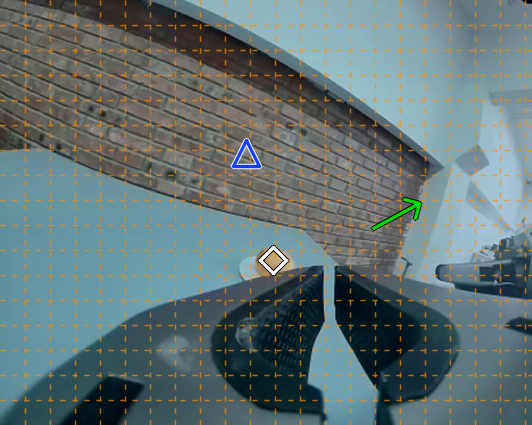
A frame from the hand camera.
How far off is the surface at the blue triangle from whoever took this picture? about 77.7 centimeters
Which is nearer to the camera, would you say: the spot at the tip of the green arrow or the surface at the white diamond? the surface at the white diamond
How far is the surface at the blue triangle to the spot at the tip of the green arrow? about 124.1 centimeters
